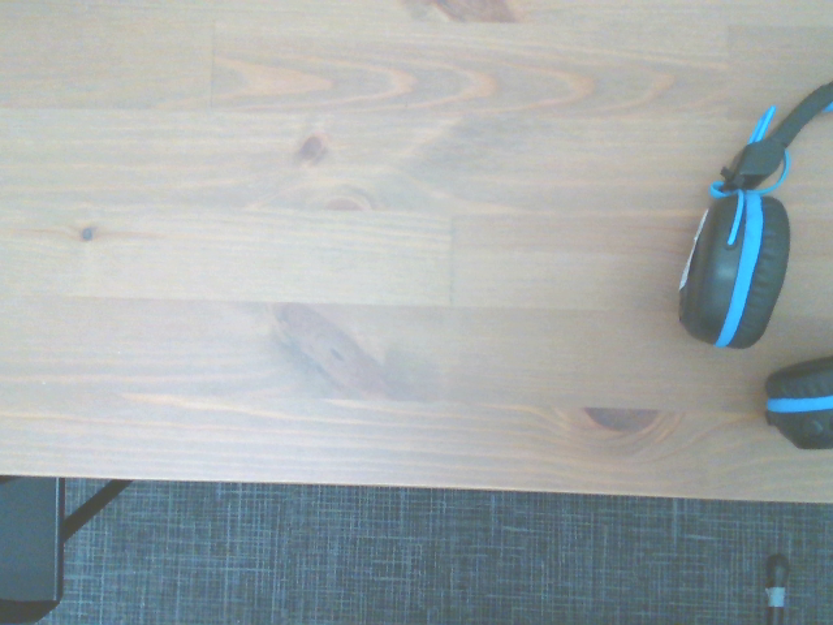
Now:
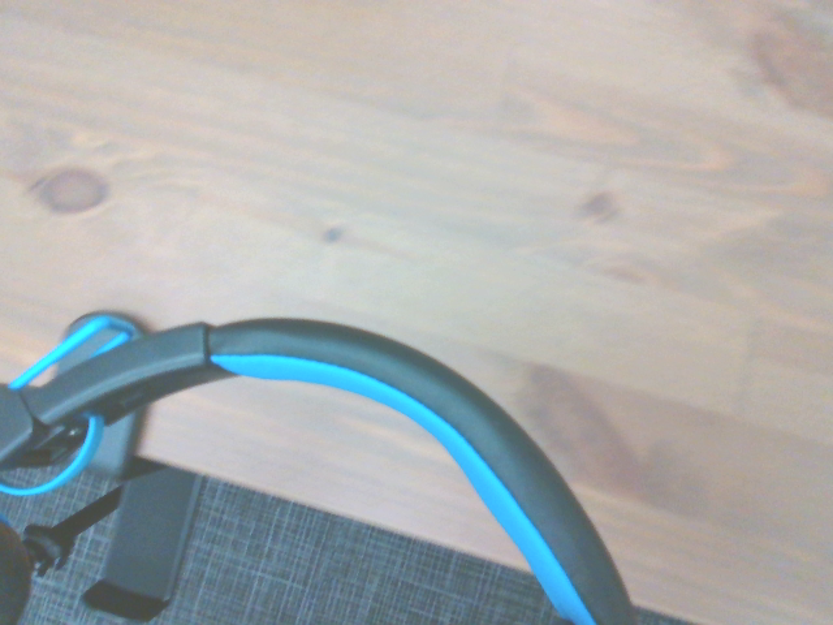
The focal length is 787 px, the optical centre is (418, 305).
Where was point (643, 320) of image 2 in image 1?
[360, 240]
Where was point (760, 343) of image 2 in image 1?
[456, 233]
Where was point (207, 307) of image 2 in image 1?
out of view
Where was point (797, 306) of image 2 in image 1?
[477, 196]
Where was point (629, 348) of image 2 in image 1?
[354, 265]
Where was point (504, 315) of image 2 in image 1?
[247, 265]
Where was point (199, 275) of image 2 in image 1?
out of view
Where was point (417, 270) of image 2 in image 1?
[165, 246]
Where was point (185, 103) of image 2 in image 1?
out of view
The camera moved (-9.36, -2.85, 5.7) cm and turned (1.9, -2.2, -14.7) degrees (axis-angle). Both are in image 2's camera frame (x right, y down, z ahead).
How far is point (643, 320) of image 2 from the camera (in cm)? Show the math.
Match in image 1: (360, 240)
Lens distortion: small
Without the rotation = (360, 240) rotated by (-1.9, 2.2, 14.7) degrees = (405, 257)
Disparity in x = 405 − 643 = -238 px
Pixels from centre = 405 − 418 = -13 px
Depth = (focal length × move right − pixels from centre × move ahead) / disparity = (787 × (-9.36) − (-13) × 5.7) / (-238) = (-7366.32 − (-74.1)) / (-238) = -7292.22 / (-238) = 30.6 cm
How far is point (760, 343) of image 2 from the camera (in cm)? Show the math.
Match in image 1: (456, 233)
Lens distortion: small
Without the rotation = (456, 233) rotated by (-1.9, 2.2, 14.7) degrees = (500, 275)
Disparity in x = 500 − 760 = -260 px
Pixels from centre = 500 − 418 = 82 px
Depth = (focal length × move right − pixels from centre × move ahead) / disparity = (787 × (-9.36) − 82 × 5.7) / (-260) = (-7366.32 − 467.4) / (-260) = -7833.72 / (-260) = 30.1 cm
